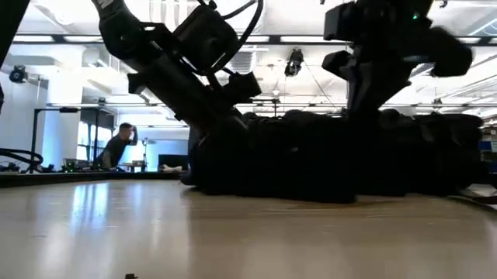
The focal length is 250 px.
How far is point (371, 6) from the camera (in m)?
0.252
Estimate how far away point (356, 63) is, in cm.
32.0
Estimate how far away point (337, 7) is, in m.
0.279
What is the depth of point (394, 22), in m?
0.275
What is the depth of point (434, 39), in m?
0.217
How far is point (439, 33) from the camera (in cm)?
21.6
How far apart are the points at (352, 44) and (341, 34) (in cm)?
3.9
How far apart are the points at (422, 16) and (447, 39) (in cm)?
8.7
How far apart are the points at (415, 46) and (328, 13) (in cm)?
10.9
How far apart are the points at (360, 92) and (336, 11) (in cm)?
9.7
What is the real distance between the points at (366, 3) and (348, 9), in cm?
1.8
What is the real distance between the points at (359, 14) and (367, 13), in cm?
0.8
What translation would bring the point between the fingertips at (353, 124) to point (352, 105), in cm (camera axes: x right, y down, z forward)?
-0.2, -2.4, 0.1
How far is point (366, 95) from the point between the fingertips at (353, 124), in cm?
3.8
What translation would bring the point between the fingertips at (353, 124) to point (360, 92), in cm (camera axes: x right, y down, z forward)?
0.4, -3.8, -1.1
